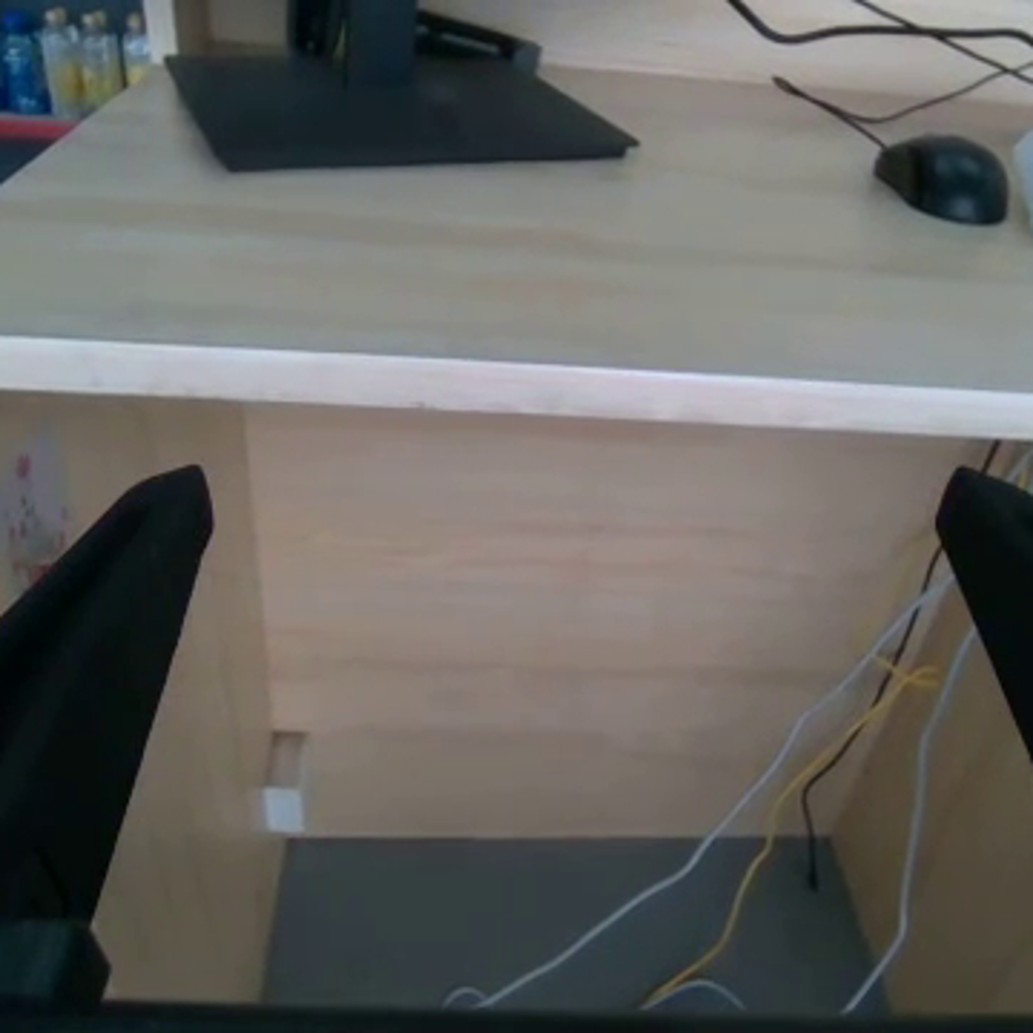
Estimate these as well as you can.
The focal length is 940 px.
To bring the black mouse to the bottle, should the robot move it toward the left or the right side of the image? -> left
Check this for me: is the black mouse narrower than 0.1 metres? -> Yep.
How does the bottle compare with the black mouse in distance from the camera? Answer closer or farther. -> farther
